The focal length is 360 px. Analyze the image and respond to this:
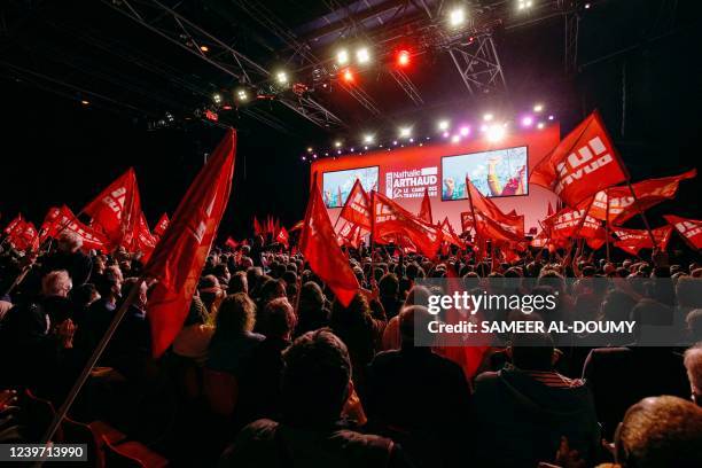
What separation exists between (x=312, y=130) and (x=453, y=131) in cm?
772

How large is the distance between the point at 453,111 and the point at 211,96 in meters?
10.2

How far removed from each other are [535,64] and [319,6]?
811 centimetres

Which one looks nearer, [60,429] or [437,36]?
[60,429]

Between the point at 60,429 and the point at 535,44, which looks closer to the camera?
the point at 60,429

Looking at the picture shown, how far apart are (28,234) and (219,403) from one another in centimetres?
1148

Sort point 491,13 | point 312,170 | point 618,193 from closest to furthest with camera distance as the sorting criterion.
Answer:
point 618,193 → point 491,13 → point 312,170

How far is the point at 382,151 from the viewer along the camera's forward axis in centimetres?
1948

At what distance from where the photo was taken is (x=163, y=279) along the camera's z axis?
205cm

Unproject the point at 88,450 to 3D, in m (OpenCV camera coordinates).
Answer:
(-1.36, 1.12, 1.86)

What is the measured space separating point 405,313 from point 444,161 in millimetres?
16267

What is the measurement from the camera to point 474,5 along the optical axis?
8359 millimetres

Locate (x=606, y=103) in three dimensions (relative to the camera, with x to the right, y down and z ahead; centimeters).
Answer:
(853, -435, 1195)

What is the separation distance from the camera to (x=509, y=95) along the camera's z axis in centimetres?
1430

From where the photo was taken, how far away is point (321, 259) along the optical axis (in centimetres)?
392

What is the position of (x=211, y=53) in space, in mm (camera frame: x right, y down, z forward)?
(-4583, -5941, 11758)

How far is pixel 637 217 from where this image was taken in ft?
38.4

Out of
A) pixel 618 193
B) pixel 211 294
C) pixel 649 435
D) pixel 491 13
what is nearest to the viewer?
pixel 649 435

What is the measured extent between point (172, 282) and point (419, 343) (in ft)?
4.87

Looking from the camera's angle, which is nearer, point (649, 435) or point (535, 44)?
point (649, 435)

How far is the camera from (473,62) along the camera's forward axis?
37.8 ft

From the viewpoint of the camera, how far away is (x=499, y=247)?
926 cm

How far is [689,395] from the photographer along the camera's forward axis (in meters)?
2.55
